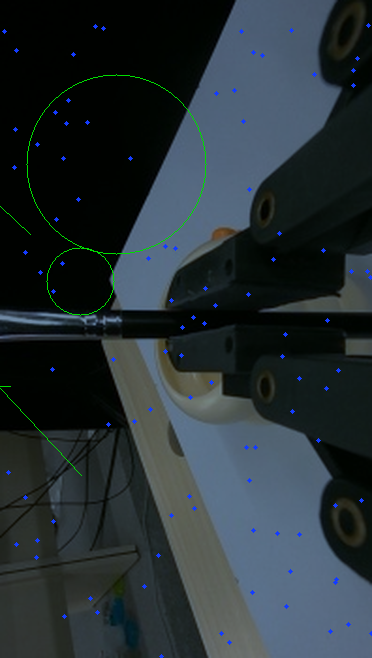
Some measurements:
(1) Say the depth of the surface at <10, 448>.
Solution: 5.5ft.
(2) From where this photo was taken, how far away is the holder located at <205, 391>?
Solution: 0.7ft.
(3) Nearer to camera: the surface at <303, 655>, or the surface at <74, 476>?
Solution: The surface at <303, 655>.
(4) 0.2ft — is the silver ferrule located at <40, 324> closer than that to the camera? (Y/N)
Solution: N.
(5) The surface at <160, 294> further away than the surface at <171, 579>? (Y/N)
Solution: N.
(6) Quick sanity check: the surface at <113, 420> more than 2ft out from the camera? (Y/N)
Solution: Y.
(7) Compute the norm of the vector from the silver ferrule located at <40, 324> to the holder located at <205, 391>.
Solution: 0.4ft.
